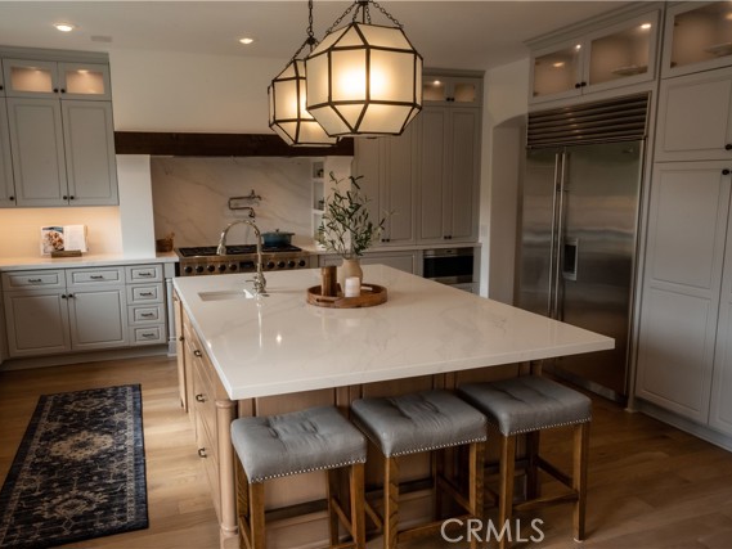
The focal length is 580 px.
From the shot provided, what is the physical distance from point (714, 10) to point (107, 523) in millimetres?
4117

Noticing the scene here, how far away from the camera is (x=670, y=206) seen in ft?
11.7

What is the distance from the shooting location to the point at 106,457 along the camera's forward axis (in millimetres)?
3193

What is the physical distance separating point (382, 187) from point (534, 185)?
1538 mm

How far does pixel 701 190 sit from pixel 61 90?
15.4 ft

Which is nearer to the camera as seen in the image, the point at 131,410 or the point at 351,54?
the point at 351,54

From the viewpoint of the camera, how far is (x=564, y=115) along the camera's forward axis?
4.31m

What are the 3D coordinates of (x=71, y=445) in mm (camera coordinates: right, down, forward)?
(-1715, 996, 3322)

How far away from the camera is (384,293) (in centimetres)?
304

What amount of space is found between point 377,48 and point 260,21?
2.31m

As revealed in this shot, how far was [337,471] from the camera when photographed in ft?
7.73

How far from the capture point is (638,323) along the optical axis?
3.83m

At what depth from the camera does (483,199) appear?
5977 mm

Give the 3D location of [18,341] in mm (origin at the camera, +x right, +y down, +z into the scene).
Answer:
(-2780, 535, 4557)

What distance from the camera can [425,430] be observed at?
2077mm

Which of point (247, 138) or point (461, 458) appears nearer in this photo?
point (461, 458)

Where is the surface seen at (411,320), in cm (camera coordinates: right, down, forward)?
(20, 21, 265)

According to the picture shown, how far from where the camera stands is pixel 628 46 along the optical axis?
12.6 ft

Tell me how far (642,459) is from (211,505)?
2.33m

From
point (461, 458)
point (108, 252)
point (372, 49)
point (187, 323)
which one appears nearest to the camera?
point (372, 49)

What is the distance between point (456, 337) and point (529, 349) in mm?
294

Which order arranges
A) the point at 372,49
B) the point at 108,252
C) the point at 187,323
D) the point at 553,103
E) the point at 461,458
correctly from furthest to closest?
the point at 108,252, the point at 553,103, the point at 187,323, the point at 461,458, the point at 372,49

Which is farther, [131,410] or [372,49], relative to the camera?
[131,410]
